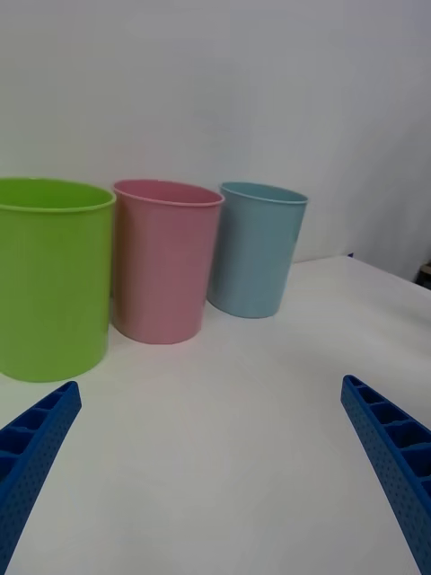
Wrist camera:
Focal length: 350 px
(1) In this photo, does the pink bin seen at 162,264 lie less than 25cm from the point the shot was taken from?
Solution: No
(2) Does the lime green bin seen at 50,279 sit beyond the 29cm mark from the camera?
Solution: Yes
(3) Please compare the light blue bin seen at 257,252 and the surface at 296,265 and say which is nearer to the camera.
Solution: light blue bin seen at 257,252
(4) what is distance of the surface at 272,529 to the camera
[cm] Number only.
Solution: 30.6
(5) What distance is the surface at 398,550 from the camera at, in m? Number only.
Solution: 0.309
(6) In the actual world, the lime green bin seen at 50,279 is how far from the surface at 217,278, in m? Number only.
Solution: 0.321
